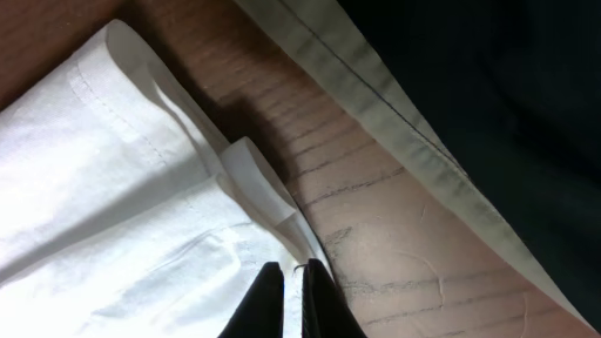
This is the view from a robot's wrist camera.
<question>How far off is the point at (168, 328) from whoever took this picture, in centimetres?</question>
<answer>About 17.9 cm.</answer>
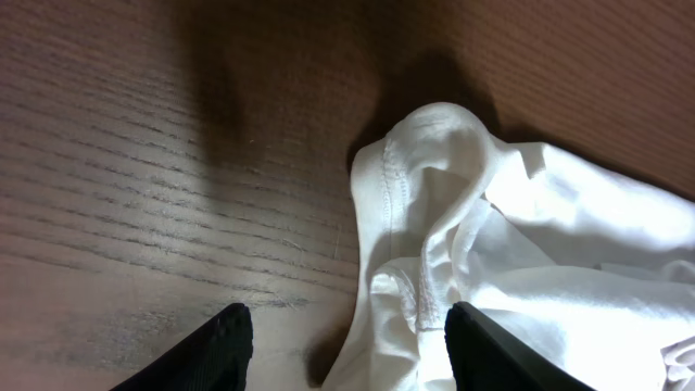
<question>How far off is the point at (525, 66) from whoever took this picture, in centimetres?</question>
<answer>About 15.3 cm.</answer>
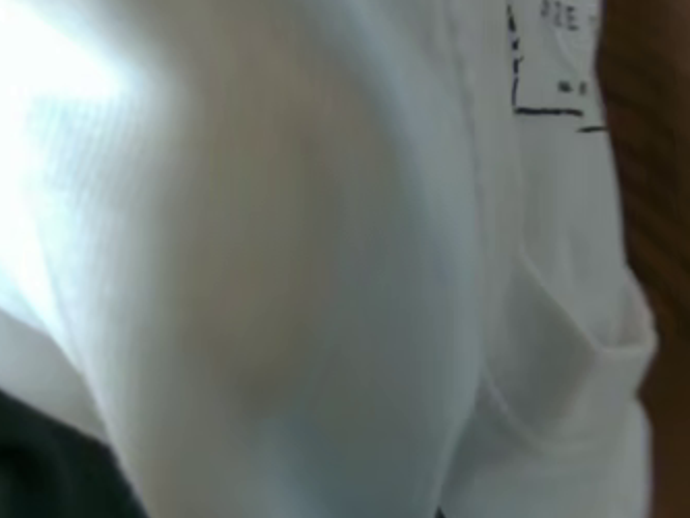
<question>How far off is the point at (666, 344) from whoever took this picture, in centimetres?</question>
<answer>About 23.3 cm.</answer>
